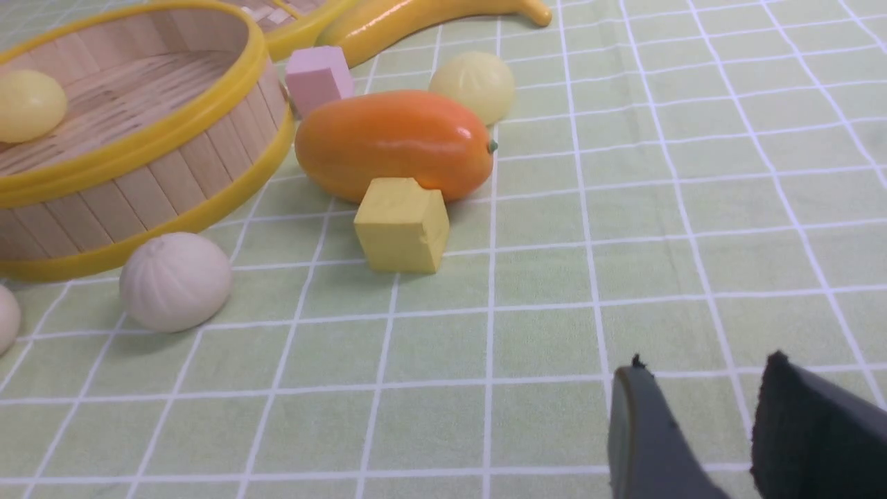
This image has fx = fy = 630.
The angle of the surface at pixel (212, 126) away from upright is 0°.
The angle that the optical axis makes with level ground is 42°.
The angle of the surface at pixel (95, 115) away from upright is 88°.
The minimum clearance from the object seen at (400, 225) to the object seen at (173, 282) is 67 mm.
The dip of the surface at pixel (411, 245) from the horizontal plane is 88°.
